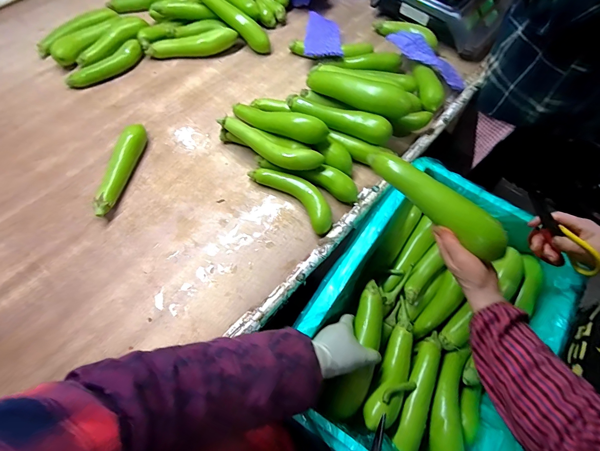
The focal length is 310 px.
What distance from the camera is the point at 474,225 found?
432 millimetres

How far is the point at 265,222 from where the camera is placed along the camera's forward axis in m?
0.63

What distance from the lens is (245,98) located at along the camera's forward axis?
2.556 feet

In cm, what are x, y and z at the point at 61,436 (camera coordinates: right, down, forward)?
(-15.0, 13.2, 19.6)

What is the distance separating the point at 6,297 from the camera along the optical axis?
552 mm

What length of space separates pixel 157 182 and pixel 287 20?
62.9cm

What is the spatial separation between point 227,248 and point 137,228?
187mm

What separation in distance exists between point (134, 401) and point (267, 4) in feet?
3.19

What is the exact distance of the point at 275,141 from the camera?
0.65m

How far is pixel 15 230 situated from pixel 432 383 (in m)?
0.82

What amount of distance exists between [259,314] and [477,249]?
13.68 inches

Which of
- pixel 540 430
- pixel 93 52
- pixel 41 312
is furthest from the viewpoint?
pixel 93 52

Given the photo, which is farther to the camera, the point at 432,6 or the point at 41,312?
the point at 432,6

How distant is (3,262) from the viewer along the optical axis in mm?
583

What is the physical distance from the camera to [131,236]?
0.61 meters

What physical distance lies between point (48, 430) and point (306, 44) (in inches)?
33.89

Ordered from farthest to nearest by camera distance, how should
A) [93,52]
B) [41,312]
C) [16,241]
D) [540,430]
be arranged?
[93,52] → [16,241] → [41,312] → [540,430]

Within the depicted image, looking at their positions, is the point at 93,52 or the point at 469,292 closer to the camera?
the point at 469,292

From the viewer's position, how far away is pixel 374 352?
47.2 cm

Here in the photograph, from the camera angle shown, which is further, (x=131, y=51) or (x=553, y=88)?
(x=131, y=51)

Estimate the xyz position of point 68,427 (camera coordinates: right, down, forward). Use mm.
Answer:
(-151, 131, 203)

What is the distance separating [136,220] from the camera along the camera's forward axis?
62.5 cm

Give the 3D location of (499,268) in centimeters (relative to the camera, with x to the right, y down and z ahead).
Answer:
(37.0, 8.0, 58.1)
